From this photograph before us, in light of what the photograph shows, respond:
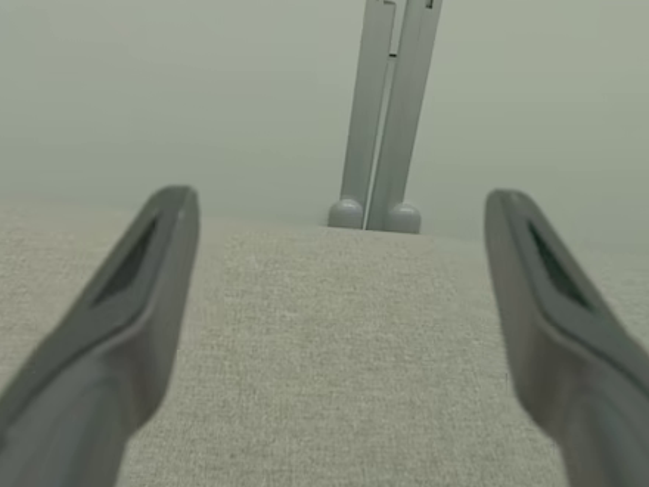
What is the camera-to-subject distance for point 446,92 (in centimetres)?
78.1

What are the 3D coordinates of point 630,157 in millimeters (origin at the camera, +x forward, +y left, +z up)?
(833, -356, 102)

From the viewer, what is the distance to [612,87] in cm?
78.9

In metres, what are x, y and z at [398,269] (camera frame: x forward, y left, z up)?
(0.453, -0.046, -0.015)

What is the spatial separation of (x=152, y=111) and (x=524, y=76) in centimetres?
40.6

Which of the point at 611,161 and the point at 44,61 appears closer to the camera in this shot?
the point at 44,61

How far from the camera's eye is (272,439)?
307 mm

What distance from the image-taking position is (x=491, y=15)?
0.742 metres

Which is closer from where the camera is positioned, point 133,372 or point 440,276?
point 133,372

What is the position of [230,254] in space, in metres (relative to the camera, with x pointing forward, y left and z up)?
(0.443, 0.057, -0.006)

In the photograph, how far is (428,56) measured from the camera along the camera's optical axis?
76.0 cm

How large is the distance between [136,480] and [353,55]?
0.564 m

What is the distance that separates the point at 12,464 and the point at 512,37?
76.6cm

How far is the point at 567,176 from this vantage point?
0.839 m

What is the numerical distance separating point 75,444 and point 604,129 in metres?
0.833

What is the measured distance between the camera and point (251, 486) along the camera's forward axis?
28.5 cm

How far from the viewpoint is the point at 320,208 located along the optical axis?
2.756ft

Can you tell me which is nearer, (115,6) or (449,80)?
(115,6)

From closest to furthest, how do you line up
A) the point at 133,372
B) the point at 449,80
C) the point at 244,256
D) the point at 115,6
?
the point at 133,372 < the point at 244,256 < the point at 115,6 < the point at 449,80

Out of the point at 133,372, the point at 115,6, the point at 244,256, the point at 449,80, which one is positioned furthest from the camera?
the point at 449,80

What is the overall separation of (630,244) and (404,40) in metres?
0.385

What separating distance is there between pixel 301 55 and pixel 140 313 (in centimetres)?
70.1

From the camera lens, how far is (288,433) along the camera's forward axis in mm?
311
